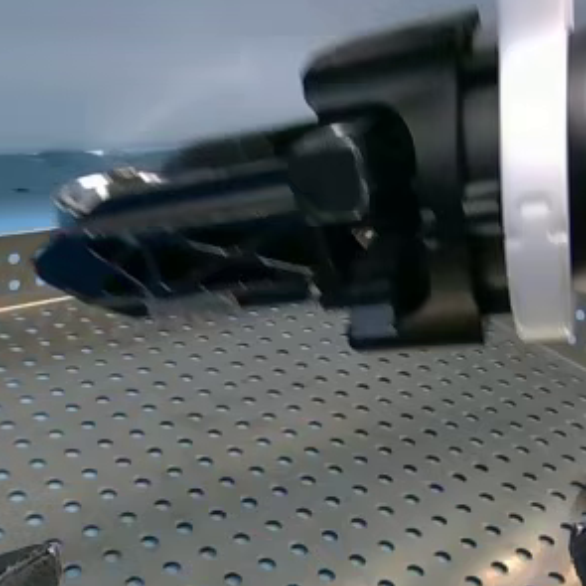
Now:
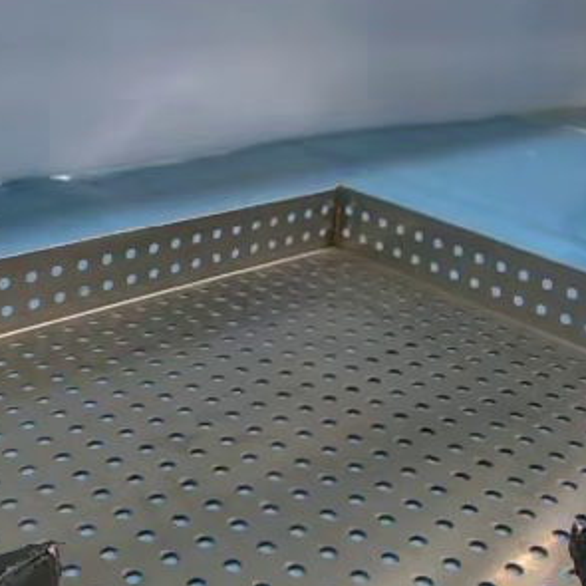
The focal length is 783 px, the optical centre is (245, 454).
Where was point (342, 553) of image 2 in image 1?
[342, 537]
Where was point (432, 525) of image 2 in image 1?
[427, 519]
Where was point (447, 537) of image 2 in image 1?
[441, 532]
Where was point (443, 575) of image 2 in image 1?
[436, 568]
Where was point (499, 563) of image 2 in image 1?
[486, 560]
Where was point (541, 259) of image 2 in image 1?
hidden
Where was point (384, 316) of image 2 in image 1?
hidden
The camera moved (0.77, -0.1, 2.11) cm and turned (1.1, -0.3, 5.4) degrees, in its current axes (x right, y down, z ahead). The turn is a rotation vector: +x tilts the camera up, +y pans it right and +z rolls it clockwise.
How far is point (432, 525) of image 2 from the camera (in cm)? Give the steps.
Same point in image 1: (427, 519)
Lens distortion: small
Corrected for the turn = (427, 519) rotated by (-1.1, 0.3, -5.4) degrees = (438, 517)
Parallax in y = 517 - 525 = -8 px, too small to triangulate
Depth ≈ 28.5 cm
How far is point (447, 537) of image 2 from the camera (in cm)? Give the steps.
Same point in image 1: (441, 532)
Lens distortion: small
Corrected for the turn = (441, 532) rotated by (-1.1, 0.3, -5.4) degrees = (453, 528)
Parallax in y = 528 - 537 = -9 px, too small to triangulate
Depth ≈ 27.9 cm
